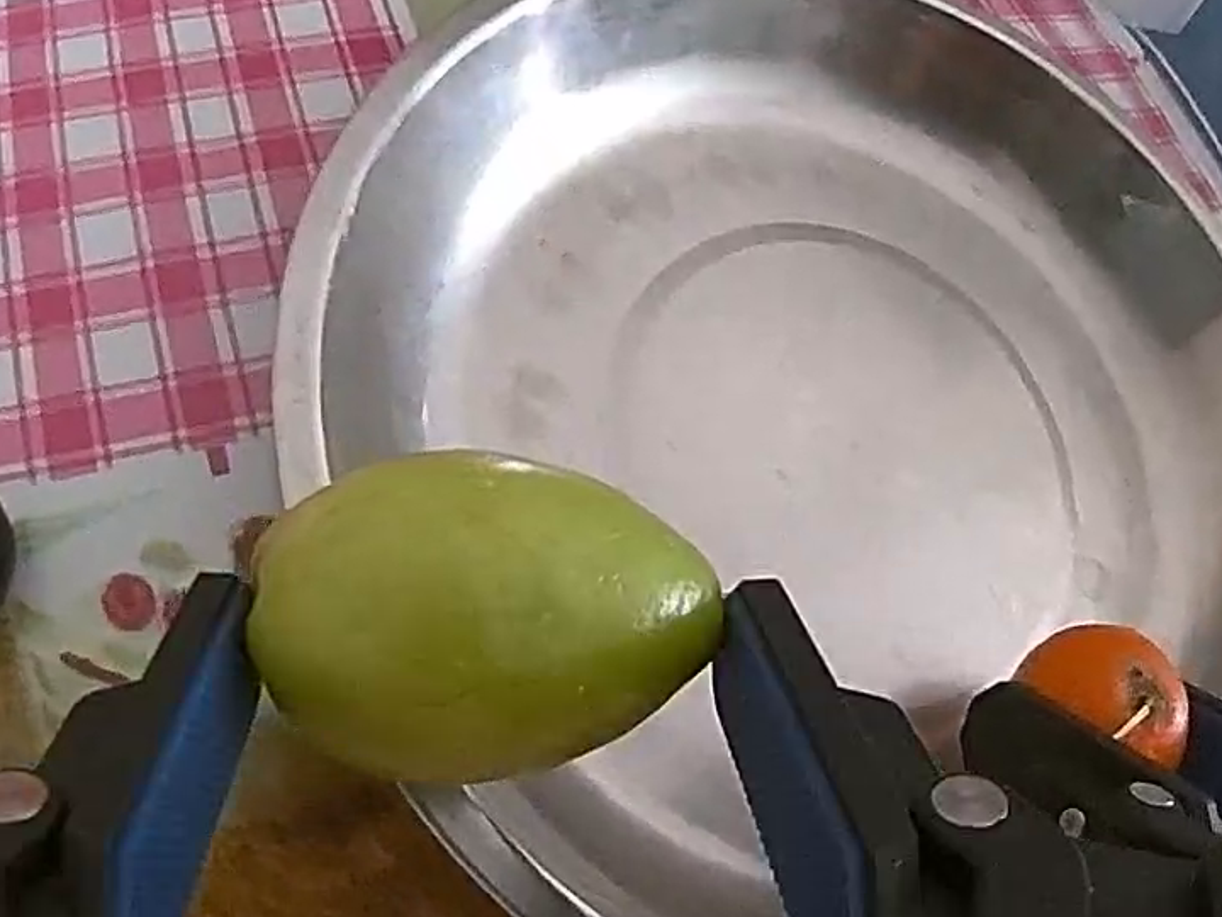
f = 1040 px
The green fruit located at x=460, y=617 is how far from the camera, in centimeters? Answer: About 10.2 centimeters from the camera.
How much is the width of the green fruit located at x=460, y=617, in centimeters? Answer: roughly 3.6 centimeters
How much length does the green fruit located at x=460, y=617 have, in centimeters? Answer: Probably 5.1 centimeters.
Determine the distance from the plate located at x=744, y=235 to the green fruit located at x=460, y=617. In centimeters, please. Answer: It comes to 14.8 centimeters.
